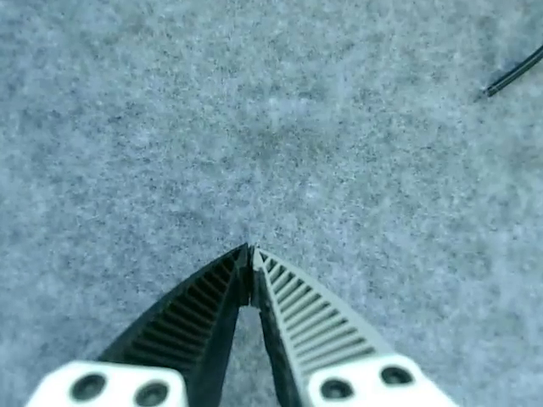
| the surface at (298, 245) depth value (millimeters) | 132 |
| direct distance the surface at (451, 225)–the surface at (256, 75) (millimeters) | 86 |
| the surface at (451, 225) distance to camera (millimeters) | 134 |
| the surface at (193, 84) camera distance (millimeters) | 133 |
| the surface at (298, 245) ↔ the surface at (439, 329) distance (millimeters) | 56 |
